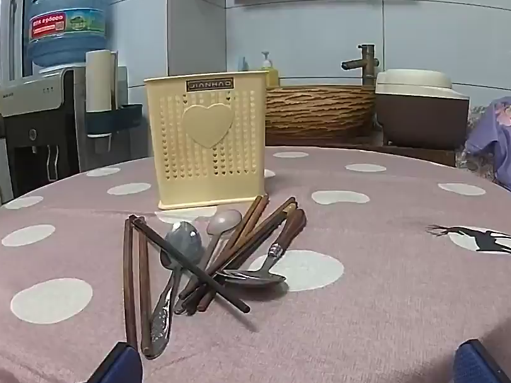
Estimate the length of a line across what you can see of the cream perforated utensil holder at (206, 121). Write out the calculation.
Real size ≈ 13.0 cm
Edges: (152, 144), (264, 135)
Size in the image = √((264 - 152)² + (144 - 135)²) = 112 px
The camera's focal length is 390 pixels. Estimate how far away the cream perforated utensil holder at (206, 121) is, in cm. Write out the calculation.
Depth = focal length × real size / size in the image = 390 × 13.0 / 112 = 45.3 cm
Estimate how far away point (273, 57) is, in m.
1.319
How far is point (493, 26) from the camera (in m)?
1.081
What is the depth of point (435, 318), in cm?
22.2
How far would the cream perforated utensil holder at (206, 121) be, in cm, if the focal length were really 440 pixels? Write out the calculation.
Depth = focal length × real size / size in the image = 440 × 13.0 / 112 = 51.1 cm
